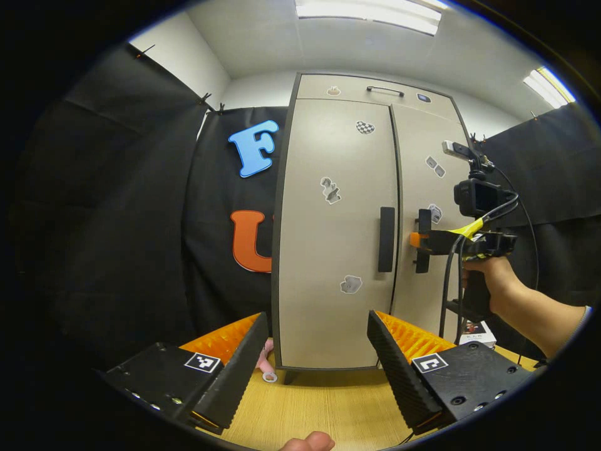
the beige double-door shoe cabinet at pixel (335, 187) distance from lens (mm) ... 395
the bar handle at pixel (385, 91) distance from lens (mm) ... 404
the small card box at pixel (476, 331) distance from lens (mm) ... 407
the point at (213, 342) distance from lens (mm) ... 91
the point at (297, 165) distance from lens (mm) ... 403
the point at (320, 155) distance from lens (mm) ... 402
